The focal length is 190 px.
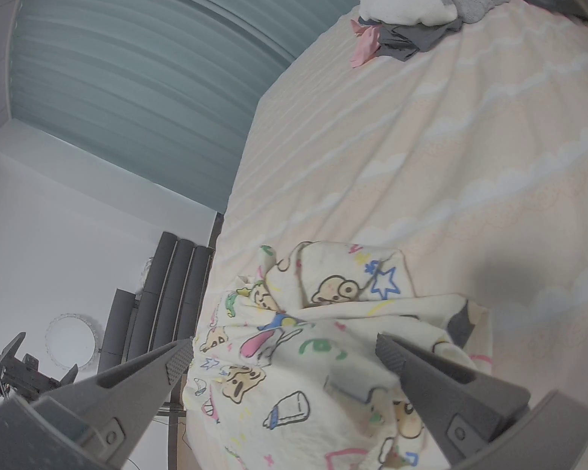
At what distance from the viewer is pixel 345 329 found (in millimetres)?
115

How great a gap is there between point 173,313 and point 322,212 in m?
1.698

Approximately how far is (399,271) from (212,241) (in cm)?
209.1

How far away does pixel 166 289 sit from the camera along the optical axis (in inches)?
56.70

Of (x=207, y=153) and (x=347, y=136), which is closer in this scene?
(x=347, y=136)

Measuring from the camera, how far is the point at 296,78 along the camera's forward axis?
23.95 inches

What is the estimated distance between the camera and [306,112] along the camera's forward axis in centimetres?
38.5

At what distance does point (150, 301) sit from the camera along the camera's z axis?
1.302 metres

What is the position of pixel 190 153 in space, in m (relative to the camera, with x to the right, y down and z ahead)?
(-0.907, -0.740, 1.527)

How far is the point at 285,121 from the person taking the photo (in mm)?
475

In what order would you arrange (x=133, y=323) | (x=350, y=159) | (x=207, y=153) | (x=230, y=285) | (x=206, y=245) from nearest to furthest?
(x=350, y=159) → (x=230, y=285) → (x=133, y=323) → (x=207, y=153) → (x=206, y=245)

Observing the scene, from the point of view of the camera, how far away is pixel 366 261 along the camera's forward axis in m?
0.136

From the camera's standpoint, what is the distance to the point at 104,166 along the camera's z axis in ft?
4.368

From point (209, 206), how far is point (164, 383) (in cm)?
227.2

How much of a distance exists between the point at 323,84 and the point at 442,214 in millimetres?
422

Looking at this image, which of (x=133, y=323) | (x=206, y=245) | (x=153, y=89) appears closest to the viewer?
(x=153, y=89)

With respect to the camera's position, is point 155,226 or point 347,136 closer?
point 347,136

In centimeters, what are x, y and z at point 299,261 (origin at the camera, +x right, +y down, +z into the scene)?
(0.4, 2.1, 15.3)

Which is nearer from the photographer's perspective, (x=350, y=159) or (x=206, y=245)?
(x=350, y=159)

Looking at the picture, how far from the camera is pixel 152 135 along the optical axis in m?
1.303

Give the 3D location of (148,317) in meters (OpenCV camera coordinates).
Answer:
(-1.162, 0.656, 1.237)

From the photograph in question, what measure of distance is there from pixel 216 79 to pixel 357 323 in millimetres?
1568

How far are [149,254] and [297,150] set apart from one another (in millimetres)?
1828
